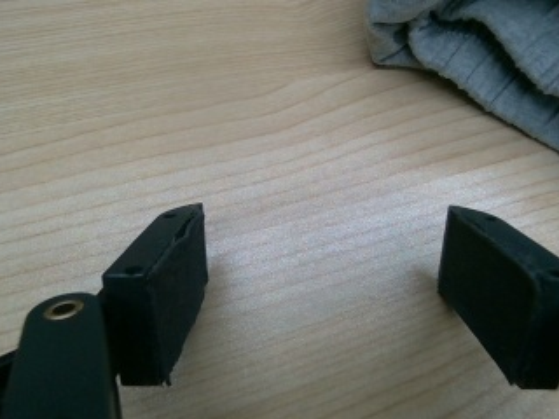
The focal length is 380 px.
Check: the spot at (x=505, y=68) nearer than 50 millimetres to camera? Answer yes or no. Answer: No
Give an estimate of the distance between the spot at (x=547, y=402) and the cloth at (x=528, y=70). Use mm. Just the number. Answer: 100
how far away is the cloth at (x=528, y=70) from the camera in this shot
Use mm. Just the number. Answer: 123
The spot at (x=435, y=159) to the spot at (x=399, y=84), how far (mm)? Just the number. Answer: 36
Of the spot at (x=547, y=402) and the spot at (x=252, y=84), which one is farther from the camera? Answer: spot at (x=252, y=84)
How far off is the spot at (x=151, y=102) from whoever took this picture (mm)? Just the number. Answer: 142
